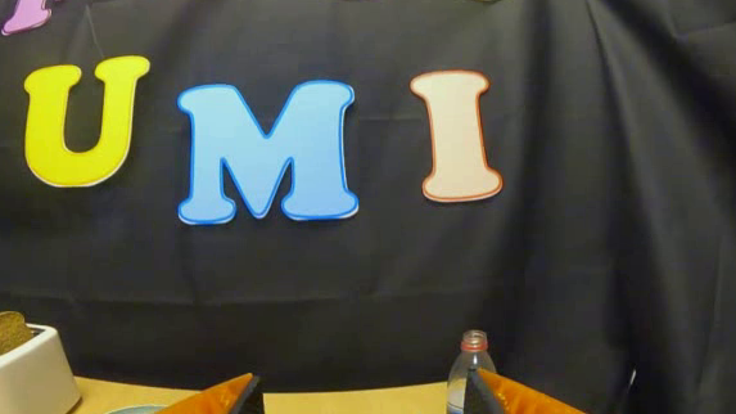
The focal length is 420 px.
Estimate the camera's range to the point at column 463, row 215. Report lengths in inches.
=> 33.6 inches.
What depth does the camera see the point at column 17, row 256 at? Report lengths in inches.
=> 27.4 inches.
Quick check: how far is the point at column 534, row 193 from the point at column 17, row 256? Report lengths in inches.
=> 47.5 inches.
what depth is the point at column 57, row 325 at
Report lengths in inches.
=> 28.2 inches.
